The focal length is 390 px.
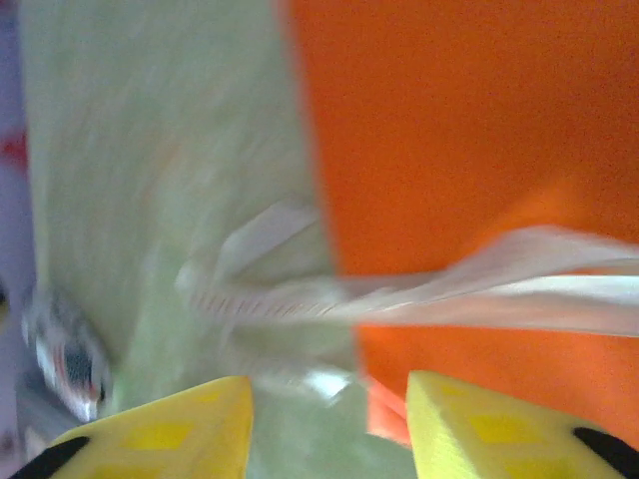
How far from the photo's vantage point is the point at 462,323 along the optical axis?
18.3 centimetres

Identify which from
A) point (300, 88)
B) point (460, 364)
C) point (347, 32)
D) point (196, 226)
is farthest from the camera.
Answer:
point (196, 226)

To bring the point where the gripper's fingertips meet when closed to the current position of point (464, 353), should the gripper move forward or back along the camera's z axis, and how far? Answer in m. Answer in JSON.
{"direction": "forward", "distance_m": 0.091}

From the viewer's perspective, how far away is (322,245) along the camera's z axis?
238 millimetres

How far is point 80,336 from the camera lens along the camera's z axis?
386 mm

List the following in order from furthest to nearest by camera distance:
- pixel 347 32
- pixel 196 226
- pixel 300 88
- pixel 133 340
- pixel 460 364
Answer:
pixel 133 340
pixel 196 226
pixel 300 88
pixel 347 32
pixel 460 364

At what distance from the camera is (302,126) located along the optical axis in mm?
236

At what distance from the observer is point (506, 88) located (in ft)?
0.55

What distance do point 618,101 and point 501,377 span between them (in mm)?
124

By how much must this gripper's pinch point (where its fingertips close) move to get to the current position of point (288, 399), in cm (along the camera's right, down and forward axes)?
(-2.5, 7.4, 17.5)

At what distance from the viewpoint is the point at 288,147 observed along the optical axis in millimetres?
244

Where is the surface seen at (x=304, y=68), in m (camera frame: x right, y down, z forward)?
(-0.011, -0.102, 0.230)

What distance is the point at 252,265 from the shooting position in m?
0.27

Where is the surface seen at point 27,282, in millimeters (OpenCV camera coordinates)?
(-406, 59, 529)

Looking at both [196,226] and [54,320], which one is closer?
[196,226]

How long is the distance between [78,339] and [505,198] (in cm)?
40.3

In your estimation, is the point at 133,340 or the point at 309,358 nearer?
the point at 309,358

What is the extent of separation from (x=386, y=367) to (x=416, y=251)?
0.217ft

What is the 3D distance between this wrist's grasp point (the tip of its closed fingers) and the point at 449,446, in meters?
0.04

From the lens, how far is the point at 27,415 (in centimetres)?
53.2

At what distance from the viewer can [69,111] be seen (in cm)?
38.2

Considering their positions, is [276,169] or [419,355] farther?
[276,169]

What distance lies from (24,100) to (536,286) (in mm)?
535

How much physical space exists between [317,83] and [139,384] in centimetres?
32.0

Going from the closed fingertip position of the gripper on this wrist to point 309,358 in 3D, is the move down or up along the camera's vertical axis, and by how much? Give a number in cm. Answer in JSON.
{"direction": "down", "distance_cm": 4.1}

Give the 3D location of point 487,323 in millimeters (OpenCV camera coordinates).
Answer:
(76, 38, 177)

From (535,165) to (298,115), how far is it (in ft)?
0.44
